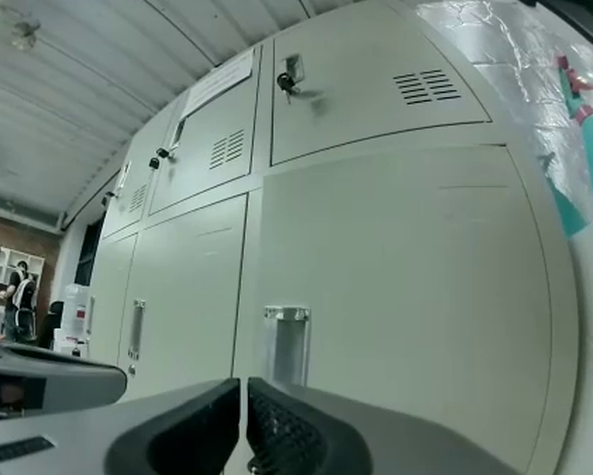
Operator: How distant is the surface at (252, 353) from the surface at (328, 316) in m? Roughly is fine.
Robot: Around 0.09 meters.
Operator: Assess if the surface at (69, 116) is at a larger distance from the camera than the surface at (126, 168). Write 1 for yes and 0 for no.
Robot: 1
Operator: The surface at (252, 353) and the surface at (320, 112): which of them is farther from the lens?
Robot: The surface at (320, 112) is further away.
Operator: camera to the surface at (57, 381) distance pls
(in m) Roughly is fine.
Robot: Depth: 0.05 meters.
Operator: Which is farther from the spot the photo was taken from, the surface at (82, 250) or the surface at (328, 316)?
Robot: The surface at (82, 250), it's more distant.
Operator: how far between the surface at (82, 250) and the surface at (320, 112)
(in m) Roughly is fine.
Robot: Straight line: 4.56 meters.
